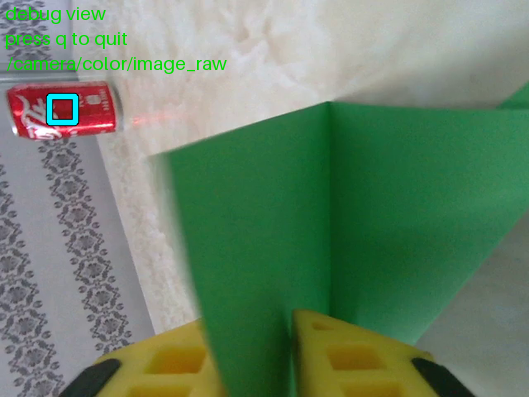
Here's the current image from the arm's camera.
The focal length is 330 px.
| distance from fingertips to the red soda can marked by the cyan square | 393 mm. |
